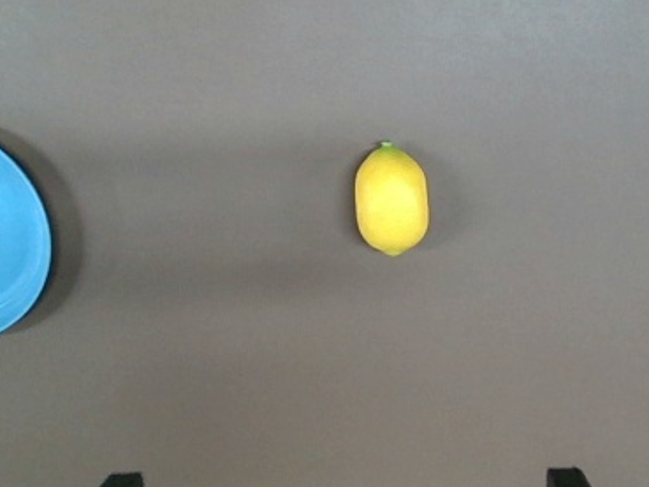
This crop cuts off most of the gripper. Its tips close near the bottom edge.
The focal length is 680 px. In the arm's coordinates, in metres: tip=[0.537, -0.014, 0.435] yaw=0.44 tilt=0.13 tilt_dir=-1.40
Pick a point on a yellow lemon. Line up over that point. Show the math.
Yellow lemon: at (391, 185)
Spot straight below the gripper: (390, 192)
Error right in the picture ≈ 0.001 m
Error up in the picture ≈ 0.005 m
Picture right, in the arm's axes = (cos(yaw), sin(yaw)) = (cos(0.44), sin(0.44)) = (0.905, 0.426)
Picture up, in the arm's axes = (-sin(yaw), cos(yaw)) = (-0.426, 0.905)
Move = error right * picture right + error up * picture up = 0.001 * (0.905, 0.426) + 0.005 * (-0.426, 0.905) = (-0.001, 0.005) m
Target = tip + move = (0.537, -0.014) + (-0.001, 0.005) = (0.536, -0.009) m
Length of the move = sqrt((-0.001)^2 + 0.005^2) = 0.005 m
Lined up before moving (within 0.02 m)? 0.005 < 0.02, so yes
